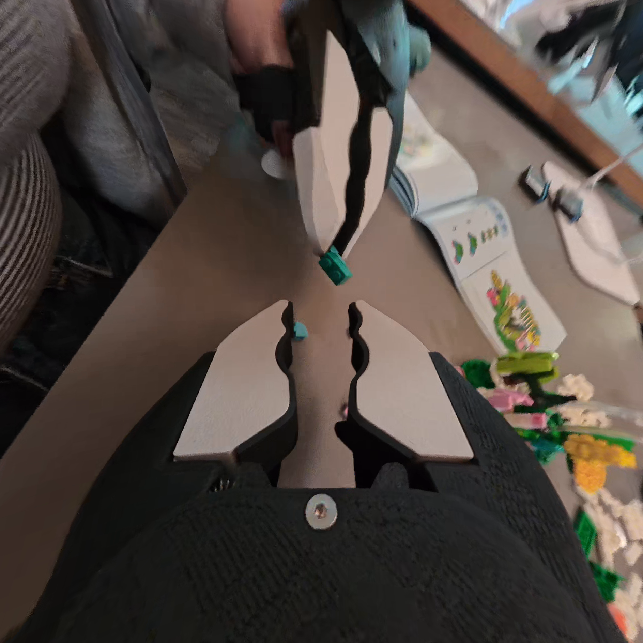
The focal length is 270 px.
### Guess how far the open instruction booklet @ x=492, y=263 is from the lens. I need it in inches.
Seen from the camera, the open instruction booklet @ x=492, y=263 lies at a depth of 11.4 inches.

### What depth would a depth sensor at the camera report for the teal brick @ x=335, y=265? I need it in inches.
Seen from the camera, the teal brick @ x=335, y=265 lies at a depth of 5.5 inches.

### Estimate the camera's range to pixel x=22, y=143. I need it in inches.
Measured from the camera, pixel x=22, y=143 is 5.0 inches away.

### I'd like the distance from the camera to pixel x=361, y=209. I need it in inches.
Measured from the camera, pixel x=361, y=209 is 5.9 inches away.

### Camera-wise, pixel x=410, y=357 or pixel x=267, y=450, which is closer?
Between pixel x=410, y=357 and pixel x=267, y=450, the one more in the foreground is pixel x=267, y=450.

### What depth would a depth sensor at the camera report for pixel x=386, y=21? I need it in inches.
From the viewpoint of this photo, pixel x=386, y=21 is 5.6 inches away.

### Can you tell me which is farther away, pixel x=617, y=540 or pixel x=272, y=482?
Of the pair pixel x=617, y=540 and pixel x=272, y=482, the one farther out is pixel x=617, y=540.

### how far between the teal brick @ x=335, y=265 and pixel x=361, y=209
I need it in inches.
The real-world distance between the teal brick @ x=335, y=265 and pixel x=361, y=209 is approximately 1.5 inches.

